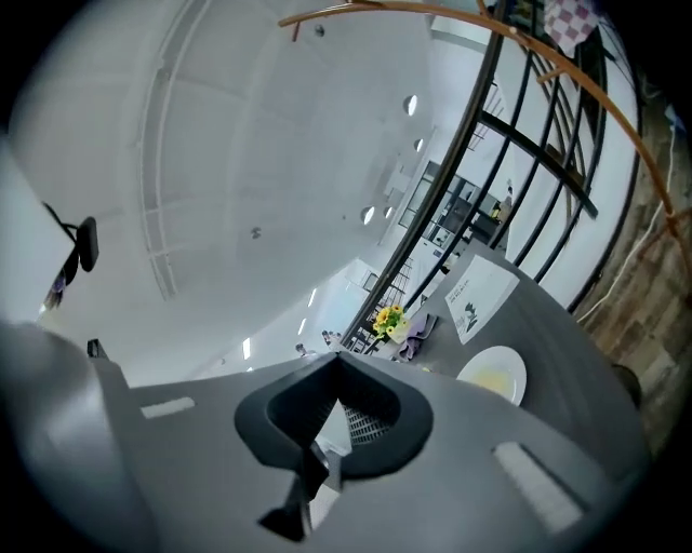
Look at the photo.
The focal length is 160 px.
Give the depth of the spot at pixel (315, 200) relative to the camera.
3.82 m or so.
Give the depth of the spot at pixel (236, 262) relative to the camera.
2.91 m or so.
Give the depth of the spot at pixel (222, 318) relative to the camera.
2.09 m or so.
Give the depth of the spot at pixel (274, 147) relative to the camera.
2.27 m or so.
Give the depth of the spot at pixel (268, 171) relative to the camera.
2.47 m or so.
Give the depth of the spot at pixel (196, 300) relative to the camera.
2.02 m or so.
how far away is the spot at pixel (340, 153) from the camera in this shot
About 3.58 m.
